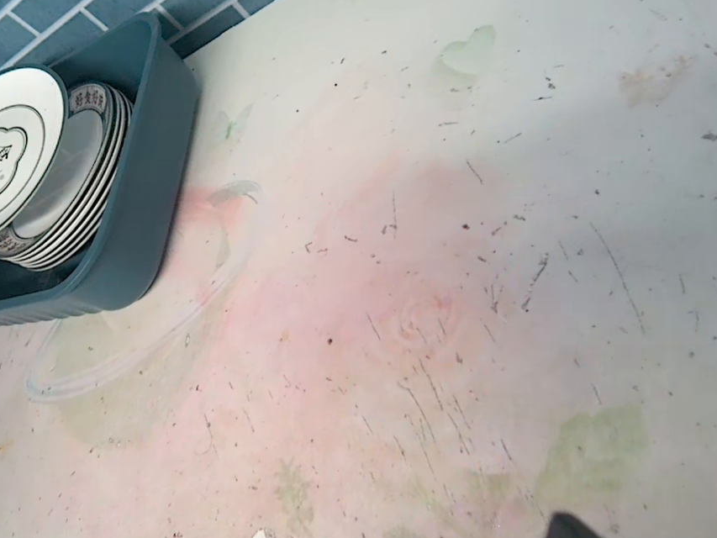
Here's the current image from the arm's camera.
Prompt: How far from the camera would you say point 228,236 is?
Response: about 408mm

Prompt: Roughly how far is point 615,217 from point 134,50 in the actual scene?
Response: about 411mm

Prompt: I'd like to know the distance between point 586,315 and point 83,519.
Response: about 339mm

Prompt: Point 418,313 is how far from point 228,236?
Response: about 162mm

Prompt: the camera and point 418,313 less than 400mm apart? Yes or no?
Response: yes

